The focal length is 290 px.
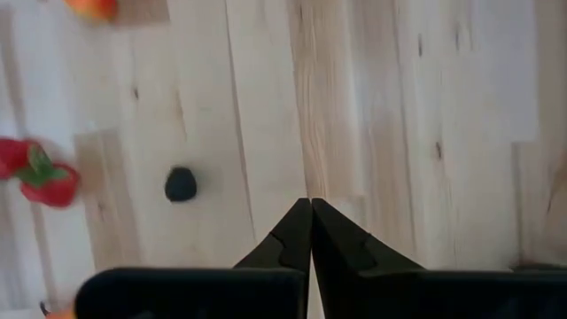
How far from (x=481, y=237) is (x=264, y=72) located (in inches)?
8.23

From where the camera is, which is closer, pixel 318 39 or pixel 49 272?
pixel 318 39

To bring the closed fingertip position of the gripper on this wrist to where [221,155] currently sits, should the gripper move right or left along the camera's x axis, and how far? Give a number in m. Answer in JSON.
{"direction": "left", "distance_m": 0.059}

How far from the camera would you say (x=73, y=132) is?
8.86 inches

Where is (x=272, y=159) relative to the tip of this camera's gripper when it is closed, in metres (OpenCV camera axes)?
(-0.020, -0.020, 0.112)

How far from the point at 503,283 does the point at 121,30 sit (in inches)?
10.30

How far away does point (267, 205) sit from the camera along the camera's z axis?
0.225m

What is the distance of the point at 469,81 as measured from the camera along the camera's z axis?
0.692ft

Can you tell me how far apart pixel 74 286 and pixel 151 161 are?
0.410 ft

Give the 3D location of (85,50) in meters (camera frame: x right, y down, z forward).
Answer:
(-0.153, -0.085, 0.219)

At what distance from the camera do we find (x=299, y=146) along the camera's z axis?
0.722 ft

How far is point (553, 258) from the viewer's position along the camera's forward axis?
220 millimetres

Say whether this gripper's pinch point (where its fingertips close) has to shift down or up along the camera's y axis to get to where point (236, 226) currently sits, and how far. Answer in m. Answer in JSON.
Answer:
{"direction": "down", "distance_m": 0.033}

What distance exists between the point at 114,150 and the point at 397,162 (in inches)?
8.62

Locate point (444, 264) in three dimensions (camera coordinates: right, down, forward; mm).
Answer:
(124, 81, 224)

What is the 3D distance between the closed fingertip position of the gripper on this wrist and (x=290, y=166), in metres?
0.114

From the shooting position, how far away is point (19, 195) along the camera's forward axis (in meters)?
0.231

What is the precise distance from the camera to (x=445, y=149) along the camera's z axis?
0.216m

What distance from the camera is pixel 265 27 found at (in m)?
0.213

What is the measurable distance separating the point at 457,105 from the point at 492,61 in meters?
0.040

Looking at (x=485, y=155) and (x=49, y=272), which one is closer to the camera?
(x=485, y=155)

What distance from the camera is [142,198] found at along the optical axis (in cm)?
22.8

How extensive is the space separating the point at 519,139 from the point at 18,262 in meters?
0.407

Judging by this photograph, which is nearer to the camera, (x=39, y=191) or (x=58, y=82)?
(x=39, y=191)

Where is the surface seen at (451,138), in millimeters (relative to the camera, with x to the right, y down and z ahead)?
(125, -17, 215)
